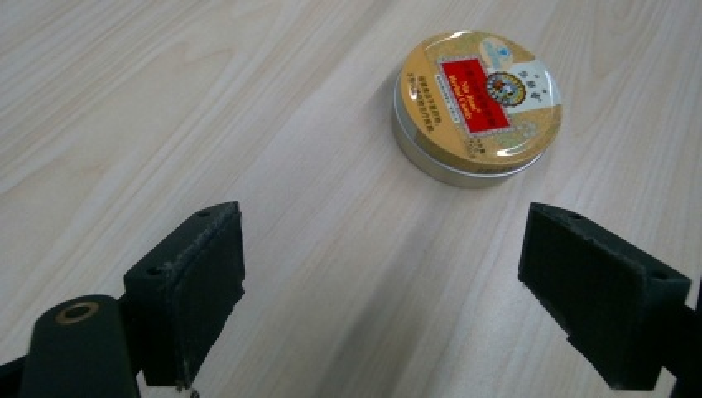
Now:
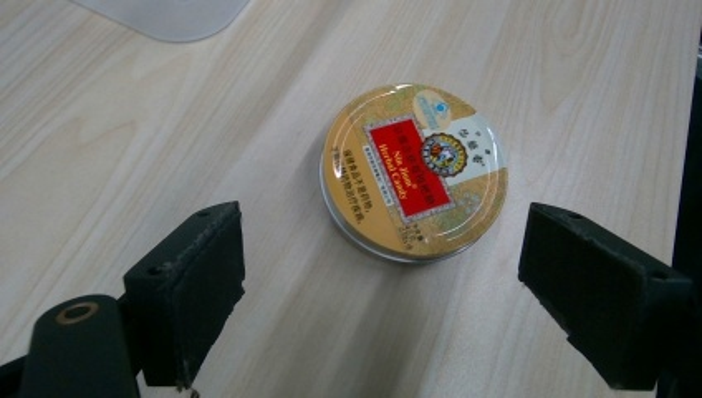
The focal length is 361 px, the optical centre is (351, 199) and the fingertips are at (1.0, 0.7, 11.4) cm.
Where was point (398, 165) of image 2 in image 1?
[464, 92]
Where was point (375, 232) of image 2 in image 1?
[443, 142]
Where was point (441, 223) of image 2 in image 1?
[501, 141]
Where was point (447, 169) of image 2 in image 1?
[508, 101]
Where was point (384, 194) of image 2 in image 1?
[452, 114]
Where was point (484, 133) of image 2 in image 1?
[542, 76]
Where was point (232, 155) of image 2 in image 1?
[313, 83]
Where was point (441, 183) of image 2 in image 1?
[502, 110]
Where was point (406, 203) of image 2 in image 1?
[471, 122]
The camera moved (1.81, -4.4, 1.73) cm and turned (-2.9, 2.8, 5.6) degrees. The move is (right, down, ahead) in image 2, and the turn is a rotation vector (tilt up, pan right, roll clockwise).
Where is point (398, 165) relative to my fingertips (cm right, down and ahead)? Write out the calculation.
In image 1: (464, 92)
Lens distortion: small
With the camera's turn undone = (464, 92) rotated by (2.9, -2.8, -5.6) degrees = (435, 64)
Disparity in y = 64 - 165 = -101 px
Pixels from centre = 64 - 199 = -135 px
Depth = (focal length · move down - pixels from centre · move ahead) / disparity = (361 · (-4.4) - (-135) · 1.73) / (-101) = (-1588.4 - (-233.55)) / (-101) = -1354.85 / (-101) = 13.4 cm
Right of the camera = (x - centre x) · depth / focal length = (398 - 351) · 13.4 / 361 = 1.7 cm
Down from the camera = (y - centre y) · depth / focal length = (165 - 199) · 13.4 / 361 = -1.3 cm
Offset = (right, down, depth) - fingertips = (1.7, -1.3, 13.4) - (1.0, 0.7, 11.4) = (0.7, -2.0, 2.0) cm
Would the fingertips close on that exact spot? no
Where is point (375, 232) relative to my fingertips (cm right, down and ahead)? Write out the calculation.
In image 1: (443, 142)
Lens distortion: small
With the camera's turn undone = (443, 142) rotated by (2.9, -2.8, -5.6) degrees = (418, 116)
Disparity in y = 116 - 232 = -116 px
Pixels from centre = 116 - 199 = -83 px
Depth = (focal length · move down - pixels from centre · move ahead) / disparity = (361 · (-4.4) - (-83) · 1.73) / (-116) = (-1588.4 - (-143.59)) / (-116) = -1444.81 / (-116) = 12.5 cm
Right of the camera = (x - centre x) · depth / focal length = (375 - 351) · 12.5 / 361 = 0.8 cm
Down from the camera = (y - centre y) · depth / focal length = (232 - 199) · 12.5 / 361 = 1.1 cm
Offset = (right, down, depth) - fingertips = (0.8, 1.1, 12.5) - (1.0, 0.7, 11.4) = (-0.2, 0.4, 1.1) cm
Would the fingertips close on that exact spot? maybe
